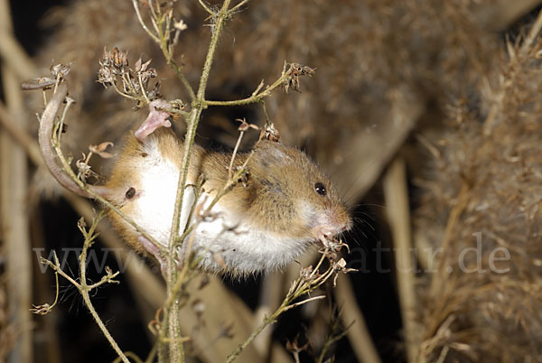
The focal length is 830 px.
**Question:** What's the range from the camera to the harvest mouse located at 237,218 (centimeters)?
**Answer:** 18 centimeters

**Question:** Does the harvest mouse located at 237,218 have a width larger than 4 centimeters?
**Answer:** No

